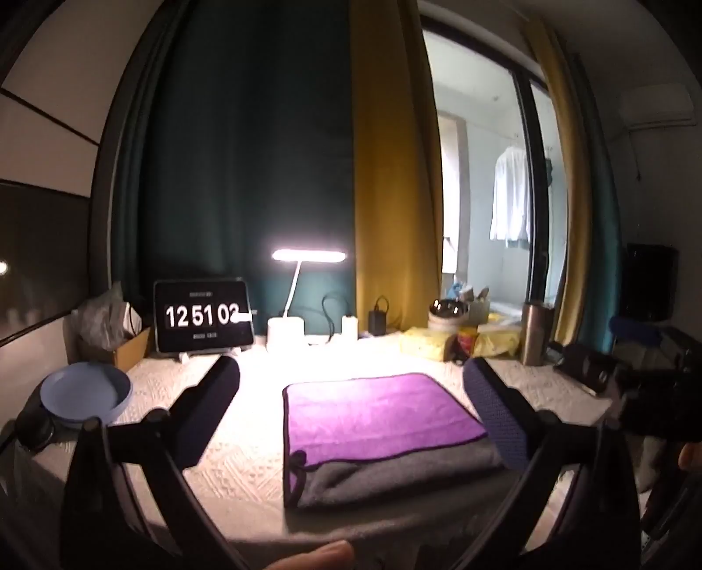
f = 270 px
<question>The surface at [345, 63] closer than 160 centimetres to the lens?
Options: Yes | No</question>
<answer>Yes</answer>
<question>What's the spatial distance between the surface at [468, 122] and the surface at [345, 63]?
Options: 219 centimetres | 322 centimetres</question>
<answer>219 centimetres</answer>
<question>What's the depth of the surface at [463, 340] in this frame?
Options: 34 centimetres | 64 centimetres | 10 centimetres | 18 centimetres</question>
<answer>64 centimetres</answer>
